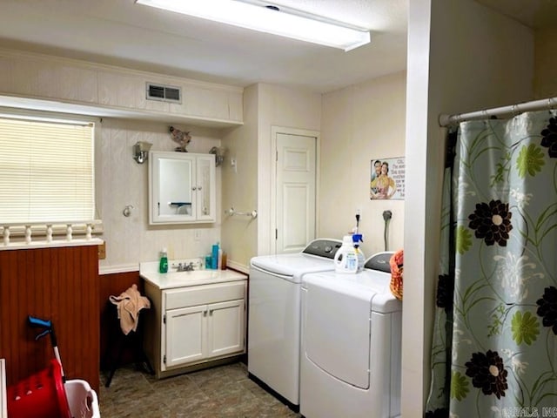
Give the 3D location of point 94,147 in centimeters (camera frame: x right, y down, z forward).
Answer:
(-155, -52, 352)

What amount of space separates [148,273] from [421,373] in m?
2.59

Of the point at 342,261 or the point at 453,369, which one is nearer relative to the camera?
the point at 453,369

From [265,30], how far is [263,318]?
6.77 ft

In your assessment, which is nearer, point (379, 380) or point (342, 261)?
point (379, 380)

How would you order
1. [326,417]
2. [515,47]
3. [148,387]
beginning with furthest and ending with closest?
[148,387] → [326,417] → [515,47]

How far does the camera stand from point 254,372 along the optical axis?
3.38m

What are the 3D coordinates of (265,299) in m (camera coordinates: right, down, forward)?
(-0.10, 0.70, 3.23)

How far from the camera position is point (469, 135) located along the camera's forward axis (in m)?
1.76

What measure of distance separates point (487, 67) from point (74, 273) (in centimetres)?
285

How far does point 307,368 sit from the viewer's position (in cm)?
277

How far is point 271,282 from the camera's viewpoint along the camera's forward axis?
3.16 meters

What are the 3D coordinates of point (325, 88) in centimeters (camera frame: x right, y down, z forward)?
(42, -108, 372)

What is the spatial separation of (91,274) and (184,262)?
1.07 meters

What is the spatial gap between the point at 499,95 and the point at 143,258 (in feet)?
10.0

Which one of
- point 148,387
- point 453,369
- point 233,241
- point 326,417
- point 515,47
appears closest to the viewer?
point 453,369

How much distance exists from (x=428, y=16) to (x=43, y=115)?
2.90 metres

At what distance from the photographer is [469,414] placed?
1.76m

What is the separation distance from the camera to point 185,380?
3420 mm

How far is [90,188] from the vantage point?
138 inches

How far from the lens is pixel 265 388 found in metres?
3.28

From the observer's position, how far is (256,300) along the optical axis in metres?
3.35
